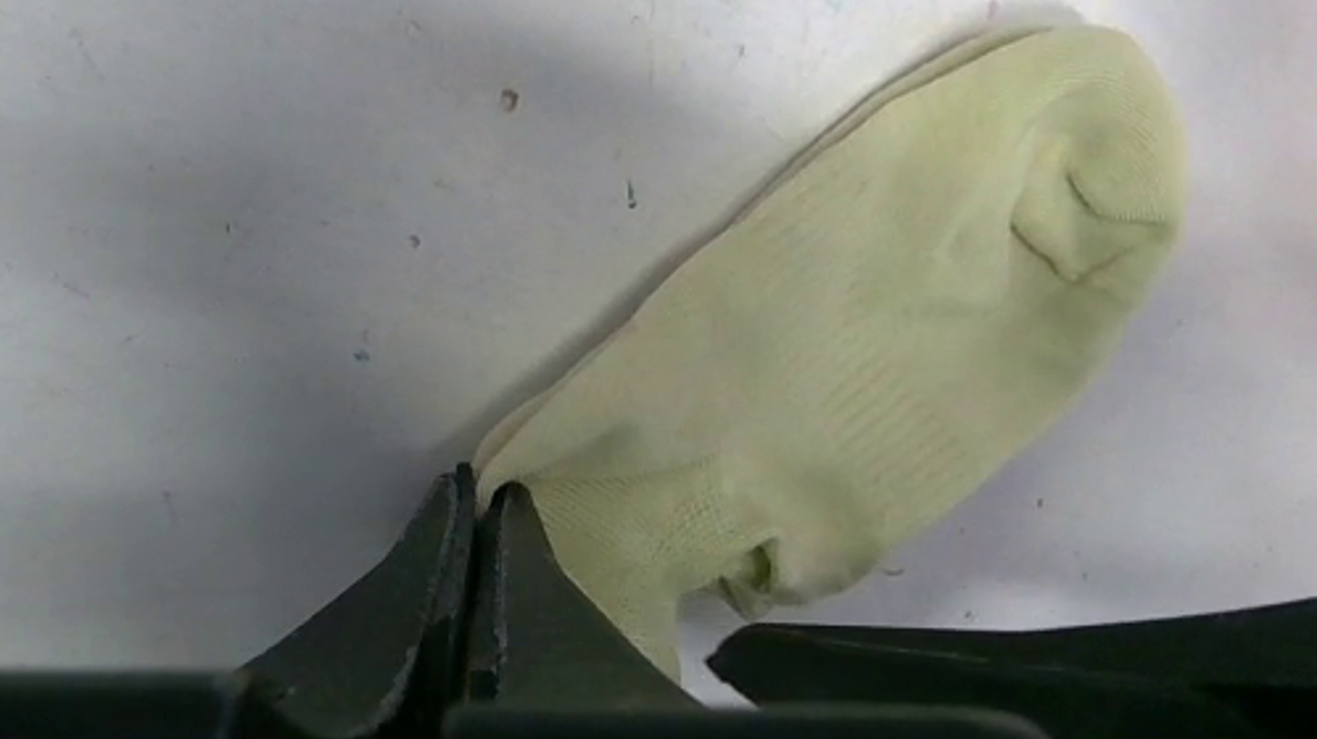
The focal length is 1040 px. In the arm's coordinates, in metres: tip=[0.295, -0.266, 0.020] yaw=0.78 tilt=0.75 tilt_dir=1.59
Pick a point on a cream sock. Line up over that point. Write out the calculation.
Cream sock: pixel (911, 304)
Going straight down, the gripper lands at: (456, 475)
Error right in the image ~ 0.084 m
Error up in the image ~ 0.018 m
Image right, in the arm's axes = (cos(yaw), sin(yaw)) = (cos(0.78), sin(0.78)) = (0.711, 0.703)
Image up, in the arm's axes = (-sin(yaw), cos(yaw)) = (-0.703, 0.711)
Move = error right * image right + error up * image up = 0.084 * (0.711, 0.703) + 0.018 * (-0.703, 0.711) = (0.047, 0.072) m
New position = tip + move = (0.295, -0.266) + (0.047, 0.072) = (0.342, -0.194) m
Distance to move = sqrt(0.047**2 + 0.072**2) = 0.086 m
Lined up before moving (within 0.02 m)? 0.086 >= 0.02, so no
